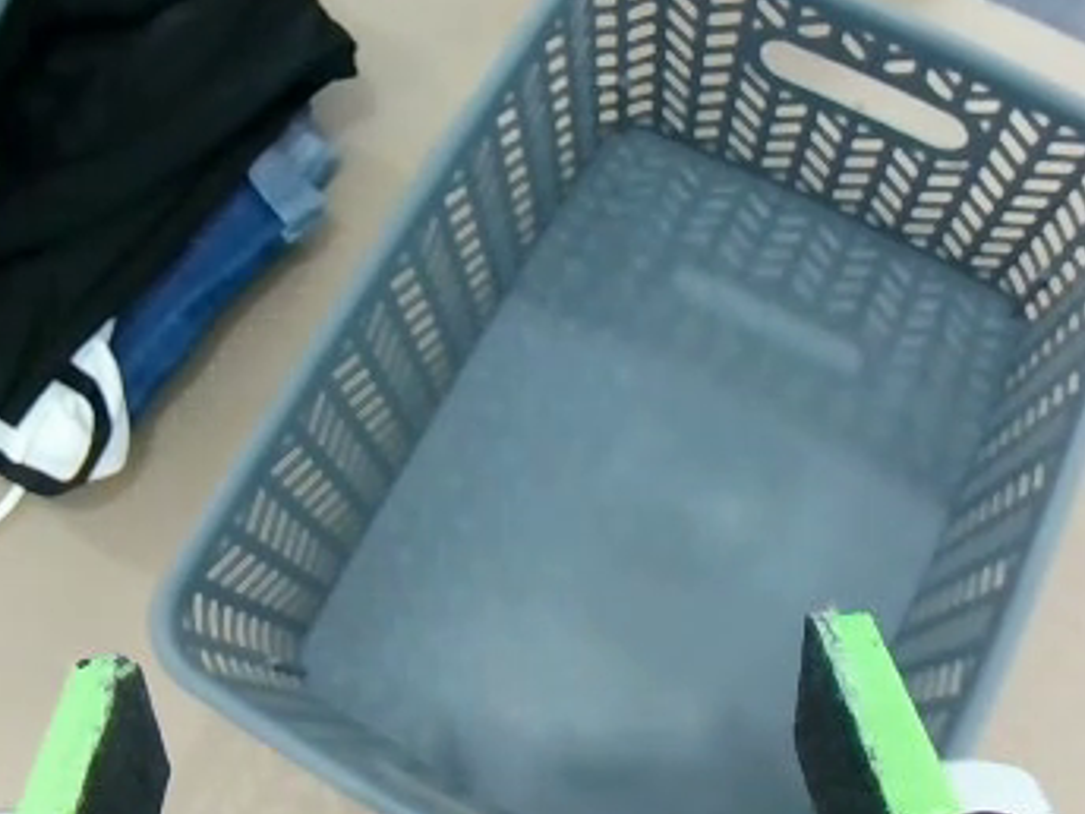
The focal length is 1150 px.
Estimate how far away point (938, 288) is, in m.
0.466
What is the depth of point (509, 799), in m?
0.404
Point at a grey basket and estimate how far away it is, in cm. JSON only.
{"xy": [708, 358], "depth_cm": 46.1}
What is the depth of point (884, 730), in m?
0.111
